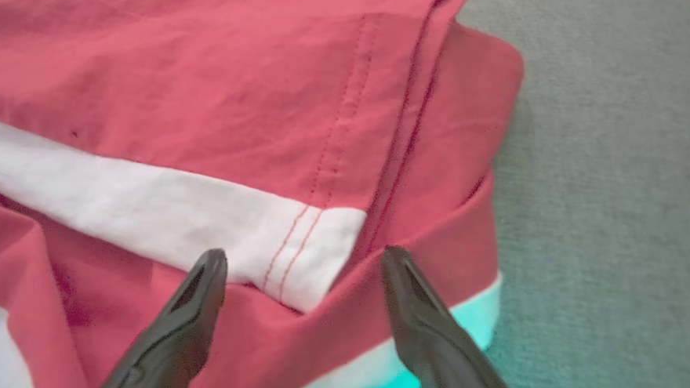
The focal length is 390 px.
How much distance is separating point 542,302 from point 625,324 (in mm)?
25

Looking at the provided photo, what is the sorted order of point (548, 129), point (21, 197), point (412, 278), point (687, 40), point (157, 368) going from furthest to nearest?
point (687, 40) → point (548, 129) → point (21, 197) → point (412, 278) → point (157, 368)

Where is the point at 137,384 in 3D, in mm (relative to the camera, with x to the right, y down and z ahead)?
(-37, 34, 65)

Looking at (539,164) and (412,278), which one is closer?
(412,278)

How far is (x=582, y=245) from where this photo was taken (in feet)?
0.490

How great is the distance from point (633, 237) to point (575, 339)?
0.158ft

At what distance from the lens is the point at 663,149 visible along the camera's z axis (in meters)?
0.180

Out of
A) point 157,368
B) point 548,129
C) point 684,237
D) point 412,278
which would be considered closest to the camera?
point 157,368

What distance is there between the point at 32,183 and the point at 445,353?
144 millimetres

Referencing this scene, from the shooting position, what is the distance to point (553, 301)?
137 millimetres

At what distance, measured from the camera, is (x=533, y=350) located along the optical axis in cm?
12.8

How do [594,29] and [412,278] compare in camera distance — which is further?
[594,29]

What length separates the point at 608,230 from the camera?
0.503 ft

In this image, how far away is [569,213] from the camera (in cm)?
15.7

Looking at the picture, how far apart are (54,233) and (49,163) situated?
0.029 m

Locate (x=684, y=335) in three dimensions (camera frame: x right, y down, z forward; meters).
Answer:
(0.105, 0.044, 0.131)

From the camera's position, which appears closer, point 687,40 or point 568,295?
point 568,295

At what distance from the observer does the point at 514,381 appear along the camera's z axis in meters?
0.122

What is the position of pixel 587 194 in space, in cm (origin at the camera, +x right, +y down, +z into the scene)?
(9.4, 0.0, 16.3)

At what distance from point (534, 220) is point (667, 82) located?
127 mm

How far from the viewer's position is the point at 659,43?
0.239 meters

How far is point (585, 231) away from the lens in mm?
153

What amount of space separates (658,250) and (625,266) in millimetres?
15
